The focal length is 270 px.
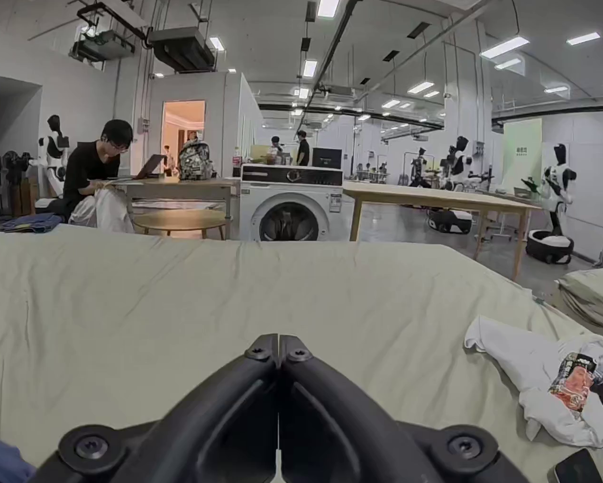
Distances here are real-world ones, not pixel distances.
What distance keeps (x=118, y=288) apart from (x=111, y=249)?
0.308 metres

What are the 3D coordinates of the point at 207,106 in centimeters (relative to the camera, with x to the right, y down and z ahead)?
(-221.5, -319.5, 561.6)

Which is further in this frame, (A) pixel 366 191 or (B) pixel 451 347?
(A) pixel 366 191

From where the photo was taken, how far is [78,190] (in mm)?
1396

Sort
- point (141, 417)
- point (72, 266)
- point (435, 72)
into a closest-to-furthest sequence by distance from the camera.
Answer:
point (141, 417), point (72, 266), point (435, 72)

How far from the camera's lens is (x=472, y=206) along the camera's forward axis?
1.602 meters

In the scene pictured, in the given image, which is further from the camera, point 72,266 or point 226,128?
point 226,128

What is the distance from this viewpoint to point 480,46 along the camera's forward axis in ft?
15.459

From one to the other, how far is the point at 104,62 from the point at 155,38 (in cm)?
182.9

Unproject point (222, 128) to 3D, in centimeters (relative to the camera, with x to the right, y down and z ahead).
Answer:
(-184.9, -265.9, 581.2)

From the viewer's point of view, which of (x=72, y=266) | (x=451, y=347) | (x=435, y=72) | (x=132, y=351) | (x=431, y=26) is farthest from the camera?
(x=435, y=72)

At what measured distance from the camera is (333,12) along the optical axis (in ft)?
10.584

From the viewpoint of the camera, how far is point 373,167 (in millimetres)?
7775

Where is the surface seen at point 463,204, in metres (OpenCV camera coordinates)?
(1.086, -0.226, 1.593)

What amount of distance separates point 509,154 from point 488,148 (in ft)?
5.679

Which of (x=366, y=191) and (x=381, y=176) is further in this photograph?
(x=381, y=176)

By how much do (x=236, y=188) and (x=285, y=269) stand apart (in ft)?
3.240

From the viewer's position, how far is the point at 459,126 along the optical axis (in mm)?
5404

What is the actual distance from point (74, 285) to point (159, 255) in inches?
11.90

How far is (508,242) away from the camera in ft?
11.881

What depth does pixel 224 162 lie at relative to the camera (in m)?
6.028

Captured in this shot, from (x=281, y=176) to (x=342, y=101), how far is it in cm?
767.1

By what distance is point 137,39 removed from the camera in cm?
419.2
